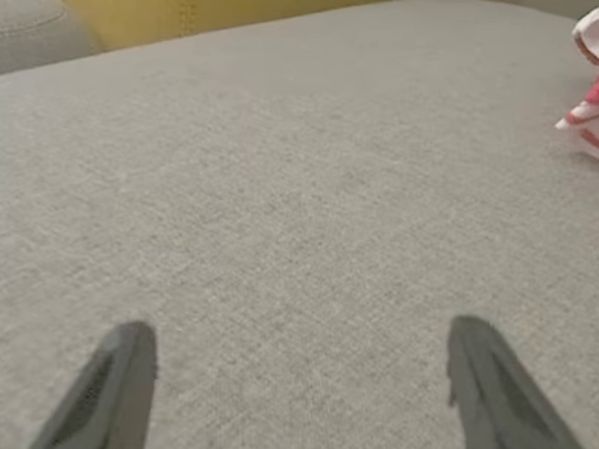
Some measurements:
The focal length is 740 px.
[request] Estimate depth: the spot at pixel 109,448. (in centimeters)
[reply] 8 cm
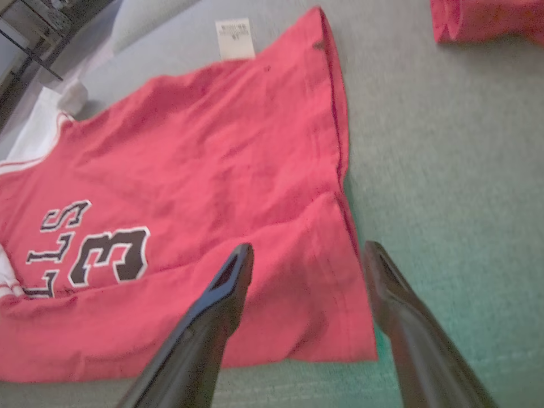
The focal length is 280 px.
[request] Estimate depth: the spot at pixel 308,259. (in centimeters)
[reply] 13 cm
